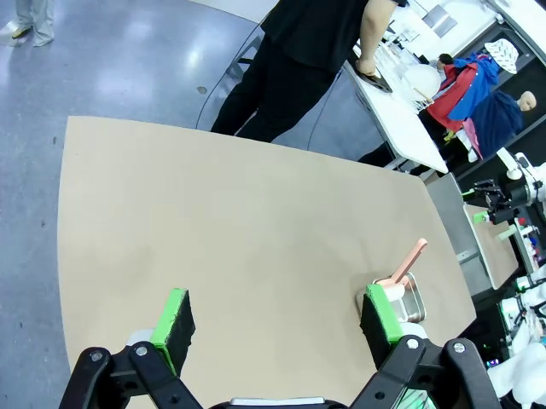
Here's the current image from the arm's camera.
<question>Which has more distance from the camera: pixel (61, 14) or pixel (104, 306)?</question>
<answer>pixel (61, 14)</answer>
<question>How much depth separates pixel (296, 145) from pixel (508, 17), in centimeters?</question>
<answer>89cm</answer>
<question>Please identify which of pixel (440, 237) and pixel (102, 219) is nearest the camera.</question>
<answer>pixel (102, 219)</answer>
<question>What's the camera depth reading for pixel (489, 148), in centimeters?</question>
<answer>242cm</answer>
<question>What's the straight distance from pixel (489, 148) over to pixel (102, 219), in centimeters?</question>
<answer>314cm</answer>
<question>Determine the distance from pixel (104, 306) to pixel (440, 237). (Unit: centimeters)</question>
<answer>106cm</answer>
